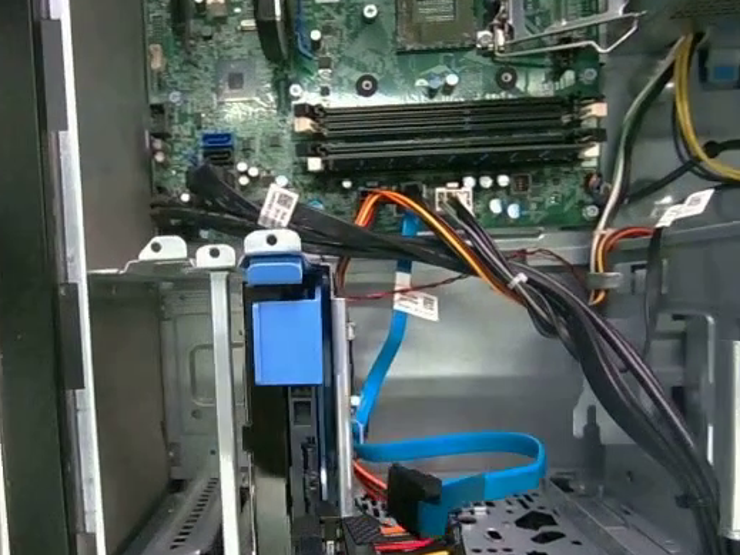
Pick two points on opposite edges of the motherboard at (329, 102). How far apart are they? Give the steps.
Actual size ≈ 24.2 cm
Edge pixels: (148, 102), (600, 102)
Size in pixels = 600 - 148 = 452 px
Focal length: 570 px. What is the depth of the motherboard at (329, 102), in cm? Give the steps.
Depth = focal length * actual size / size in pixels = 570 * 24.2 / 452 = 30.5 cm
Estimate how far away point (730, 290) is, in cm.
21.2
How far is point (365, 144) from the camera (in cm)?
30.3
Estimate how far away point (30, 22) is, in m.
0.159
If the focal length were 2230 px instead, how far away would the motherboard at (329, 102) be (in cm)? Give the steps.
Depth = focal length * actual size / size in pixels = 2230 * 24.2 / 452 = 119.4 cm
